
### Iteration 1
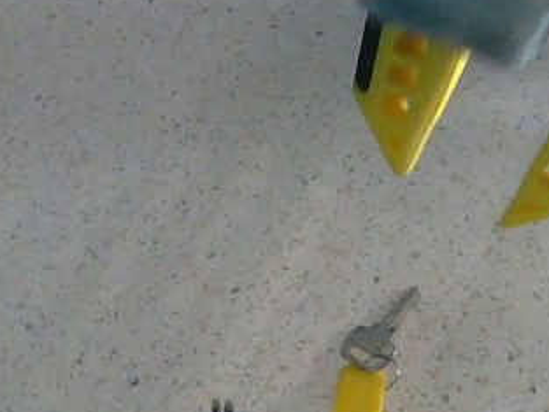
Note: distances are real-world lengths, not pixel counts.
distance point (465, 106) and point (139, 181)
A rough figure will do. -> about 8 inches

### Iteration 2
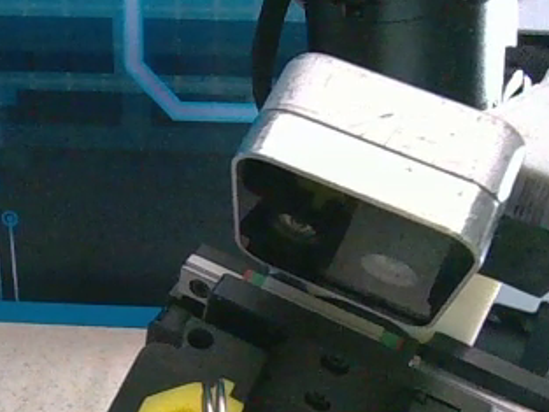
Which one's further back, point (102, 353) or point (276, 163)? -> point (102, 353)
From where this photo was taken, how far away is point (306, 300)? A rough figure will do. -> about 6 inches
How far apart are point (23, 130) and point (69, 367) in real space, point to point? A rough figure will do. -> about 10 inches
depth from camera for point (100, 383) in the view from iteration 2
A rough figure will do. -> about 23 inches
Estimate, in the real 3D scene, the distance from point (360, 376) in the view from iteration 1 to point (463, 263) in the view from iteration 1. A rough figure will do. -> about 3 inches
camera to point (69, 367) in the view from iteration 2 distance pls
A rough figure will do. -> about 23 inches
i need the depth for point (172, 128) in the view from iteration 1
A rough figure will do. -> about 17 inches
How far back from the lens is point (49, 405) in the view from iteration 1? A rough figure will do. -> about 13 inches
